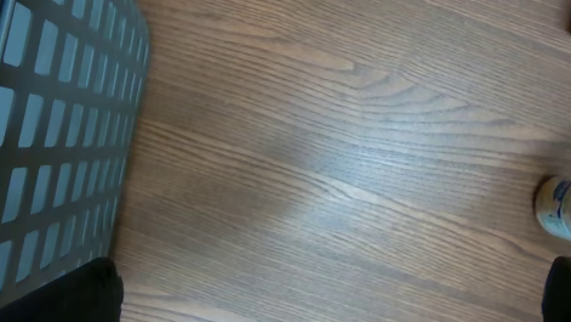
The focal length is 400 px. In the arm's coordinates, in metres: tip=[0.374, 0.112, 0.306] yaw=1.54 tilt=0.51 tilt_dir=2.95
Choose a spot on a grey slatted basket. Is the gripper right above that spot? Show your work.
Grey slatted basket: pixel (38, 38)
Going straight down, the gripper lands at: (285, 188)
Gap right in the picture ≈ -0.115 m
Gap up in the picture ≈ 0.082 m
Picture right, in the arm's axes = (cos(yaw), sin(yaw)) = (cos(1.54), sin(1.54)) = (0.031, 1.000)
Picture up, in the arm's axes = (-sin(yaw), cos(yaw)) = (-1.000, 0.031)
Move = gap right × picture right + gap up × picture up = -0.115 × (0.031, 1.000) + 0.082 × (-1.000, 0.031) = (-0.086, -0.112) m
New position = tip + move = (0.374, 0.112) + (-0.086, -0.112) = (0.288, 0.000) m
Distance to move = √((-0.086)² + (-0.112)²) = 0.141 m
Lined up (within 0.02 m)? 0.141 ≥ 0.02, so no
